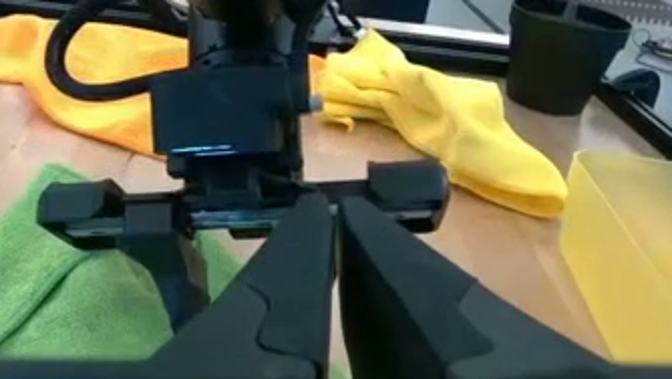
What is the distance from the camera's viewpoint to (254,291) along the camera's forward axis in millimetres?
75

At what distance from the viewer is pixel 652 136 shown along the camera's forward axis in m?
0.668

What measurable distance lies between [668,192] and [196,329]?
1.508ft

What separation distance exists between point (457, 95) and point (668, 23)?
177.83 inches

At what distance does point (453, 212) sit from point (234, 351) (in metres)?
0.441

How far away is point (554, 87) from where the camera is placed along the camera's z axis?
684 mm

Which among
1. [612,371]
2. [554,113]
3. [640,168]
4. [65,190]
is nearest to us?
[612,371]

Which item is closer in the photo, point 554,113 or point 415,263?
point 415,263

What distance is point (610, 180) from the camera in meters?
0.455

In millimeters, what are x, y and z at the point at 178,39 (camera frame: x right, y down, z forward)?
(-167, -158, 662)

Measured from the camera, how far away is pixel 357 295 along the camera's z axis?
8.9 cm

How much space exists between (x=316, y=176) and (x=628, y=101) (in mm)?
395

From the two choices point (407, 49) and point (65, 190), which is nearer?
point (65, 190)

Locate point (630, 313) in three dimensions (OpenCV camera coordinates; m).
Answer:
(0.154, 0.064, 0.369)

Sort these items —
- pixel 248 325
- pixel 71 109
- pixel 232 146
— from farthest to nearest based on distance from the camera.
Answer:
pixel 71 109
pixel 232 146
pixel 248 325

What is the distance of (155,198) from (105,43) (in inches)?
15.19

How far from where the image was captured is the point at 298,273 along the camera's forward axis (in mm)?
80

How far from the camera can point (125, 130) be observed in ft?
1.647

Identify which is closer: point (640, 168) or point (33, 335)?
point (33, 335)

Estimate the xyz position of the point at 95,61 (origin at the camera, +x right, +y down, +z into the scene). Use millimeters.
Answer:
(-229, -121, 590)

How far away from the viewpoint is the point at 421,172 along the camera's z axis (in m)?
0.283

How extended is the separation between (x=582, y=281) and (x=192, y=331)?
1.317ft

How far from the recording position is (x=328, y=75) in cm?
59.3
